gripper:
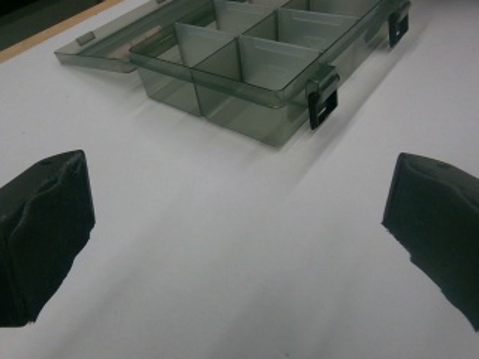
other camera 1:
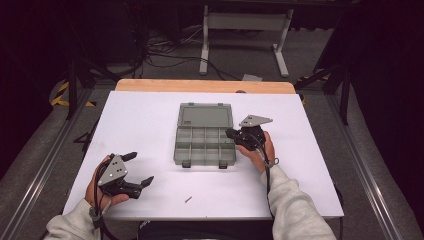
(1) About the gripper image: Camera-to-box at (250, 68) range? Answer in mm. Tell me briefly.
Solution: Close to 229 millimetres.
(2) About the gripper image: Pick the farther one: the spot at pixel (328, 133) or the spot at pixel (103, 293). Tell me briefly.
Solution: Probably the spot at pixel (328, 133).
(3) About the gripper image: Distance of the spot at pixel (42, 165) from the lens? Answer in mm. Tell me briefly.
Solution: Its depth is about 82 millimetres.
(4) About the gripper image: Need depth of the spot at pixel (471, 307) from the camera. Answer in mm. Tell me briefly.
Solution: It's 71 millimetres away.
